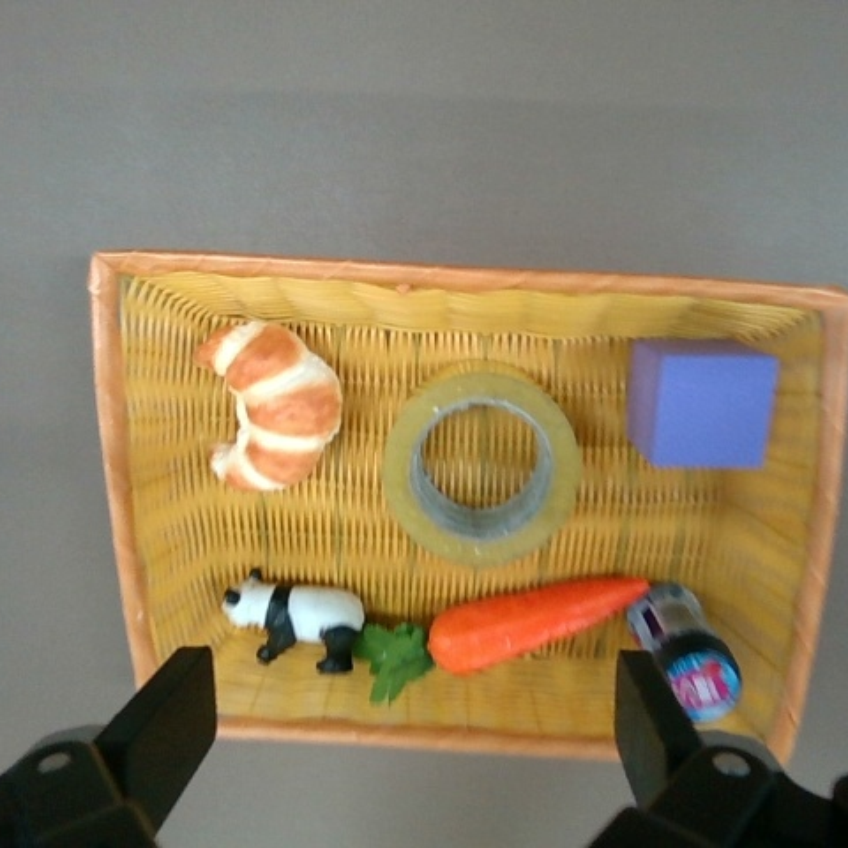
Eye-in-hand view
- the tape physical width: 11.1 cm
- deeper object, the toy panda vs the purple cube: the toy panda
